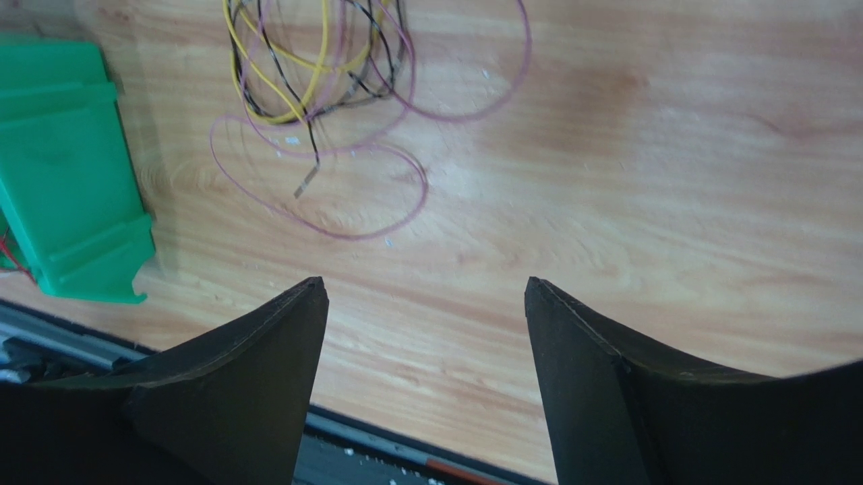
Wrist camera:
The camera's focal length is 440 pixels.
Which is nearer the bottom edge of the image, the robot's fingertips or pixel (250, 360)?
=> Pixel (250, 360)
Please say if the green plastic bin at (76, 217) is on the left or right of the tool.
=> left
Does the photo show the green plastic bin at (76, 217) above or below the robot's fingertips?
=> Above
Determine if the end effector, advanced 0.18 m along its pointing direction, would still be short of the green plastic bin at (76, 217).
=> No
